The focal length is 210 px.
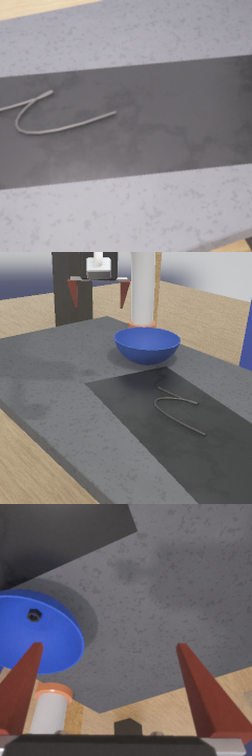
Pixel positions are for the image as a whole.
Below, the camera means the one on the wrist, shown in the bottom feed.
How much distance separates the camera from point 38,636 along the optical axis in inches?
13.95

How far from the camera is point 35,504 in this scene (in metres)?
0.213

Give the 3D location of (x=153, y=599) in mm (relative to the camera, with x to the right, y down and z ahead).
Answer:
(40, -46, 319)

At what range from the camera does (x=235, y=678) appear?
233.4 centimetres

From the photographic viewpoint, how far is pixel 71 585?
29.2cm

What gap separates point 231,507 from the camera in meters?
0.233

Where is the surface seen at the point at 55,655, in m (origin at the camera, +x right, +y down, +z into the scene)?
(-0.123, 0.044, 0.354)

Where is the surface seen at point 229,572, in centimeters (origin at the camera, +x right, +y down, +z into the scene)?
(13.8, -7.8, 29.3)

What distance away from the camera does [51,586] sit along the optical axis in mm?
290

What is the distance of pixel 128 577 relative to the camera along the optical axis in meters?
0.287

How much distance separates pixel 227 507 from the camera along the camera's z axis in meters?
0.232

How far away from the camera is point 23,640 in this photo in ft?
1.142
